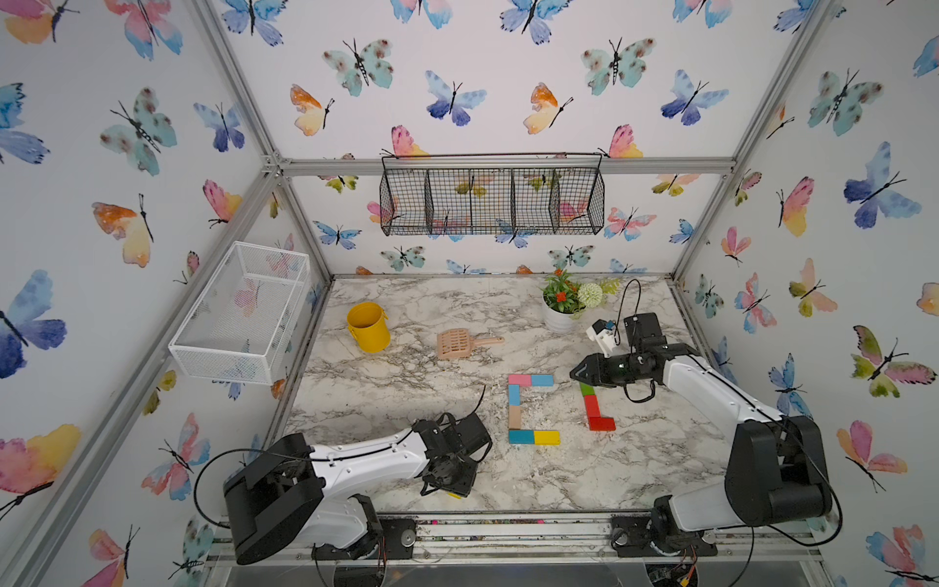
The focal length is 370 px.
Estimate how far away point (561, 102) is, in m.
0.861
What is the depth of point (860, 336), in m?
0.656
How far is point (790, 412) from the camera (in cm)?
81.4
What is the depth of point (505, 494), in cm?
81.4
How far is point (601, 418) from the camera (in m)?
0.908
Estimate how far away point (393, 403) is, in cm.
95.4
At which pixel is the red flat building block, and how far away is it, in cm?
(592, 407), 93.7 cm
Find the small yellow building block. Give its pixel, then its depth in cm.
(542, 438), 88.5 cm
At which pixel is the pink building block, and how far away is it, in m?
(514, 379), 0.982 m
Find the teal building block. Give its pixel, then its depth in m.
(520, 436), 0.890 m
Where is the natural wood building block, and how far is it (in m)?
(515, 413), 0.925 m
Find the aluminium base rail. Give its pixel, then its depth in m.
(563, 538), 0.766 m
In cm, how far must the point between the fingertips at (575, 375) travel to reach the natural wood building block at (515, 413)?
18.0
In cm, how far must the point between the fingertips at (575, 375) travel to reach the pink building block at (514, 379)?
17.7
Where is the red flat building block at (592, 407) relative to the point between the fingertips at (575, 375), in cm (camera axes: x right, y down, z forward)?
5.9, 9.2, 6.4
